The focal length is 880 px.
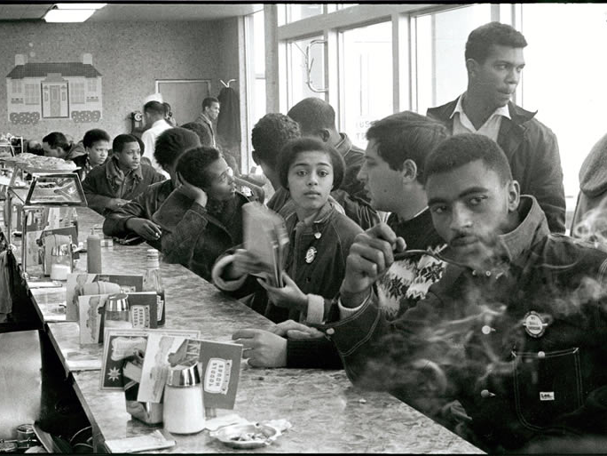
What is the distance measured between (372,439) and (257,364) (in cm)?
59

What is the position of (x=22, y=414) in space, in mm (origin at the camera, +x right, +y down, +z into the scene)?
(-977, 648, 3065)

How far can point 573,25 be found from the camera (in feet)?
8.23

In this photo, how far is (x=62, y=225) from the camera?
162 inches

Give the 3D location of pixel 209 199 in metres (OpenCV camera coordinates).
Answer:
(-0.37, -0.11, 3.51)

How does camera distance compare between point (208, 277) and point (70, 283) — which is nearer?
point (70, 283)

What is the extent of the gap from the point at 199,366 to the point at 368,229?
3.13 ft

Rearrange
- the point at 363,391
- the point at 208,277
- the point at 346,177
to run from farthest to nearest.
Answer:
the point at 208,277
the point at 346,177
the point at 363,391

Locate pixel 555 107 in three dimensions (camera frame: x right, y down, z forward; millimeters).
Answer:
(739, -355, 2576)

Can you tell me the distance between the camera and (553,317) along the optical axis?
237 cm

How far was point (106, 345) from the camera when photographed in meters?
2.04

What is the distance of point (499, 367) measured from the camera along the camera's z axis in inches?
97.3

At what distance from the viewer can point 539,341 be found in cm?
240

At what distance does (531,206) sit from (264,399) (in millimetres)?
947

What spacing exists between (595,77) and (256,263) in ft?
4.27

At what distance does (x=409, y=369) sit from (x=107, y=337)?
0.90 metres

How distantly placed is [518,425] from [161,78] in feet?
5.77

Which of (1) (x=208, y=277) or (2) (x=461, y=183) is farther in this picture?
(1) (x=208, y=277)

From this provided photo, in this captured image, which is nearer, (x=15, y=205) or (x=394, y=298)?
(x=394, y=298)

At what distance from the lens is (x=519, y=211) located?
98.1 inches

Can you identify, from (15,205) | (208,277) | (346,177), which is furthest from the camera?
(15,205)

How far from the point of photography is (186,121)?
10.7 ft

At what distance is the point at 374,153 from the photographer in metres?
2.74
